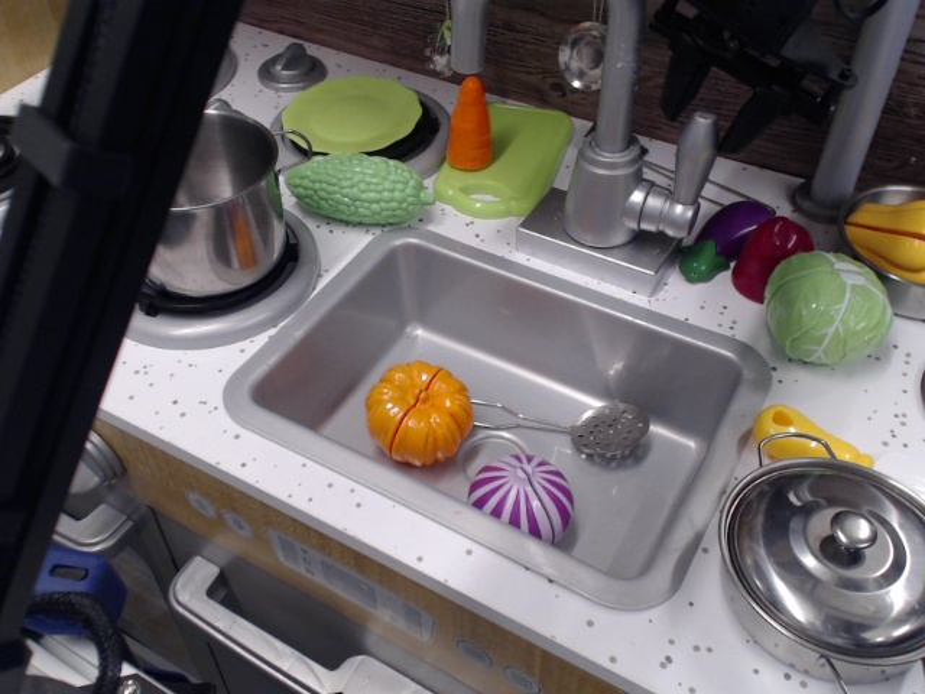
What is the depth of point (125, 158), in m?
0.156
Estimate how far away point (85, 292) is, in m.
0.164
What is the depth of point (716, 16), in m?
0.424
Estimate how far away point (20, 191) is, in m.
0.163
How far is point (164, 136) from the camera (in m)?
0.160
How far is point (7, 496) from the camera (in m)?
0.175
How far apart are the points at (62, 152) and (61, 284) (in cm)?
2.3
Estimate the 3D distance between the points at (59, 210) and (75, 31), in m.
0.031
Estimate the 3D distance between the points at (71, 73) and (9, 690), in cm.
13.7
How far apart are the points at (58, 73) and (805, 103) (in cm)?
37.2
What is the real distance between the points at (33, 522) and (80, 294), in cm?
5.4
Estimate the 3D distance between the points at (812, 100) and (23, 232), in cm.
38.3
